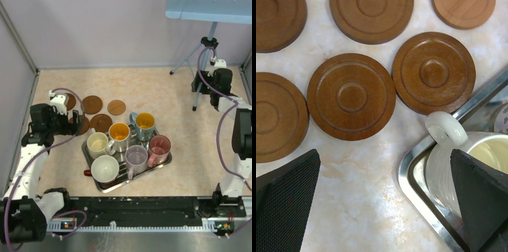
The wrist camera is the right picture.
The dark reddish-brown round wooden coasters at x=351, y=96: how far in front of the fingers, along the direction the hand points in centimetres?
Approx. 12.9 cm.
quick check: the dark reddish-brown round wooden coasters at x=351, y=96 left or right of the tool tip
Left.
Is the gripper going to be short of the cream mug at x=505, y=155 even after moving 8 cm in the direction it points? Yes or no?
No.
